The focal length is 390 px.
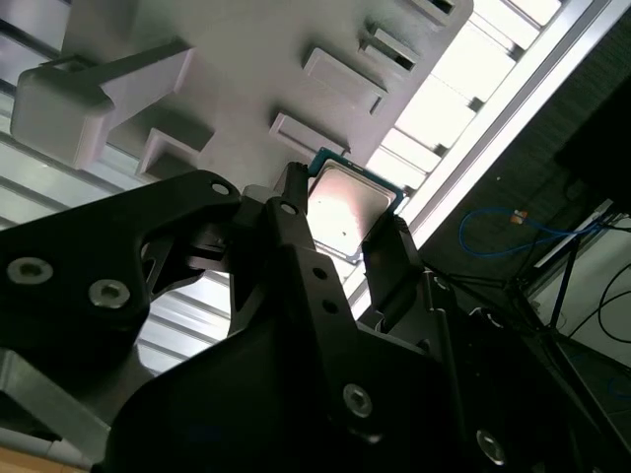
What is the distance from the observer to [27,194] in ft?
1.049

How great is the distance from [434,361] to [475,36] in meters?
0.243

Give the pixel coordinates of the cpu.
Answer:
(347,211)

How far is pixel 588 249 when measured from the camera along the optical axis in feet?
3.864

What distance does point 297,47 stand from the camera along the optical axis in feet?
0.828

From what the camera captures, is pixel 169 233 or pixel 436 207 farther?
pixel 436 207

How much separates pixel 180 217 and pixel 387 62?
0.645 feet

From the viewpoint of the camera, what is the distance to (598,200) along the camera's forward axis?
117.7 cm

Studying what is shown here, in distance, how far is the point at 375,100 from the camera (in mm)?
261

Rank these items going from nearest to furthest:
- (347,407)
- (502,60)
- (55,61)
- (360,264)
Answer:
1. (347,407)
2. (55,61)
3. (502,60)
4. (360,264)

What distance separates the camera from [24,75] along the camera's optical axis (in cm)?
13.4

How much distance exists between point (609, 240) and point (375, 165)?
1.206 metres

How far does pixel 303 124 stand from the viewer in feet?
0.890

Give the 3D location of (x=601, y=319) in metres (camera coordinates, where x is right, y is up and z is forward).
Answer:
(0.993, -0.295, 1.333)

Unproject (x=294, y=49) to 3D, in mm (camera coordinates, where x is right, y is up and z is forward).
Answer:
(-13, 120, 253)

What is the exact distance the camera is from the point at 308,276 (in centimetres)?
8.5

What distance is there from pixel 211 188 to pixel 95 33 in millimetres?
218

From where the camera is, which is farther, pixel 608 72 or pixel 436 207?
pixel 608 72
